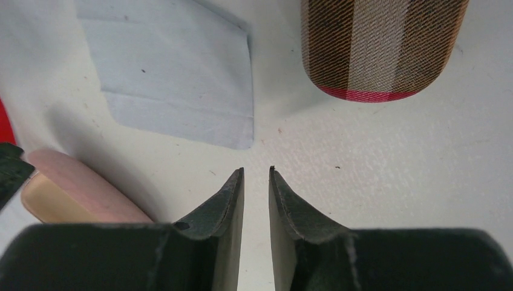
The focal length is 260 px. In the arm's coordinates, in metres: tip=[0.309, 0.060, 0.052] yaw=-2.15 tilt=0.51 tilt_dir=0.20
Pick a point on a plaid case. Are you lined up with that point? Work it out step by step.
Plaid case: pixel (380, 42)
Spot straight below the gripper: (278, 141)
Error right in the picture ≈ 0.049 m
Error up in the picture ≈ 0.074 m
Picture right, in the arm's axes = (cos(yaw), sin(yaw)) = (cos(-2.15), sin(-2.15)) = (-0.547, -0.837)
Picture up, in the arm's axes = (-sin(yaw), cos(yaw)) = (0.837, -0.547)
Move = error right · picture right + error up · picture up = 0.049 · (-0.547, -0.837) + 0.074 · (0.837, -0.547) = (0.035, -0.081) m
New position = tip + move = (0.309, 0.060) + (0.035, -0.081) = (0.344, -0.021) m
Distance to move = √(0.035² + (-0.081)²) = 0.088 m
Lined up (within 0.02 m)? 0.088 ≥ 0.02, so no
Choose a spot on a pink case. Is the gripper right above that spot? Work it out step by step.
Pink case: pixel (79, 188)
Spot straight below the gripper: (278, 141)
Error right in the picture ≈ -0.168 m
Error up in the picture ≈ -0.061 m
Picture right, in the arm's axes = (cos(yaw), sin(yaw)) = (cos(-2.15), sin(-2.15)) = (-0.547, -0.837)
Picture up, in the arm's axes = (-sin(yaw), cos(yaw)) = (0.837, -0.547)
Move = error right · picture right + error up · picture up = -0.168 · (-0.547, -0.837) + (-0.061) · (0.837, -0.547) = (0.041, 0.174) m
New position = tip + move = (0.309, 0.060) + (0.041, 0.174) = (0.350, 0.234) m
Distance to move = √(0.041² + 0.174²) = 0.179 m
Lined up (within 0.02 m)? 0.179 ≥ 0.02, so no
